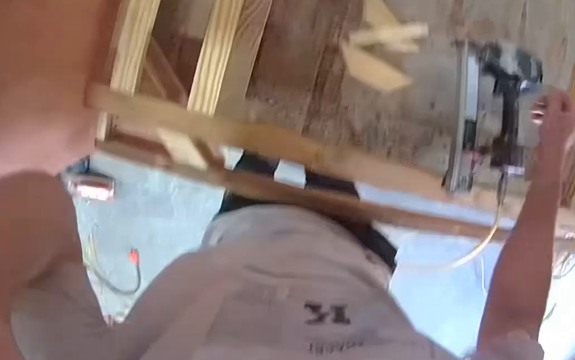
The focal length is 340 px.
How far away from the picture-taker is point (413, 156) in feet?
2.04

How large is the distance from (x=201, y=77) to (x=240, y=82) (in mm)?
56

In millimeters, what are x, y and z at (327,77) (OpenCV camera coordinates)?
(69, -175, 564)

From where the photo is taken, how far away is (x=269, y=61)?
0.55m

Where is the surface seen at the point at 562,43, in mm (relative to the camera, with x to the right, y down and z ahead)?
(664, -294, 567)

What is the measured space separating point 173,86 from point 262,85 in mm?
152

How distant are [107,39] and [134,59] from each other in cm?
7.2

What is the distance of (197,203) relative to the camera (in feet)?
4.95

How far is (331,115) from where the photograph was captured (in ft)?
1.93

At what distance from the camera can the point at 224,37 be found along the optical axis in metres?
0.43

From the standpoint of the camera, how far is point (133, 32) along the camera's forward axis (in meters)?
0.42

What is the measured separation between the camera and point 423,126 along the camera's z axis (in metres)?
0.60

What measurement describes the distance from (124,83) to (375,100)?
0.42 metres

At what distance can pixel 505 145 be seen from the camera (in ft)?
1.69

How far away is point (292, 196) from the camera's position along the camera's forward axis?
57.3 centimetres

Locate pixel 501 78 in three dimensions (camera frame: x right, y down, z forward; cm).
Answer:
(39.6, -17.4, 51.8)
